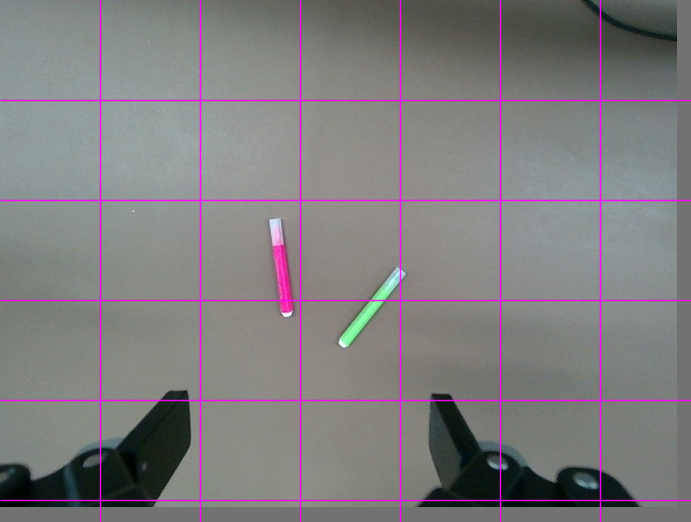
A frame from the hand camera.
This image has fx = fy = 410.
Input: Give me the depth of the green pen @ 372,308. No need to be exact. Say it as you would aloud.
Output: Fifty-five centimetres.
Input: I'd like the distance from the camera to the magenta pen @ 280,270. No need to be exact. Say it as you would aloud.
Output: Fifty-five centimetres.
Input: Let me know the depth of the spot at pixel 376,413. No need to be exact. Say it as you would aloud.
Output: Fifty-eight centimetres.
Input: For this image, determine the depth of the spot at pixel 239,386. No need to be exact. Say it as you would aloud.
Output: Fifty-seven centimetres.
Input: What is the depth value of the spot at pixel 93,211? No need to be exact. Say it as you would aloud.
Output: Fifty-five centimetres.
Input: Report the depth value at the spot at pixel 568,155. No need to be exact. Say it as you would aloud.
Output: Fifty-four centimetres.
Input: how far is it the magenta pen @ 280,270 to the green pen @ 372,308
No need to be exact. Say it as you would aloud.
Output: Thirteen centimetres.
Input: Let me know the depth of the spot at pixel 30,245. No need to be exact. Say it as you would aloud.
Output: Fifty-six centimetres.
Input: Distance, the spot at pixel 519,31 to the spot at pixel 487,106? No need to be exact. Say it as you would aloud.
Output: Ten centimetres.
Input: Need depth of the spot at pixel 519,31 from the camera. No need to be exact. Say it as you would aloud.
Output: Fifty-two centimetres.
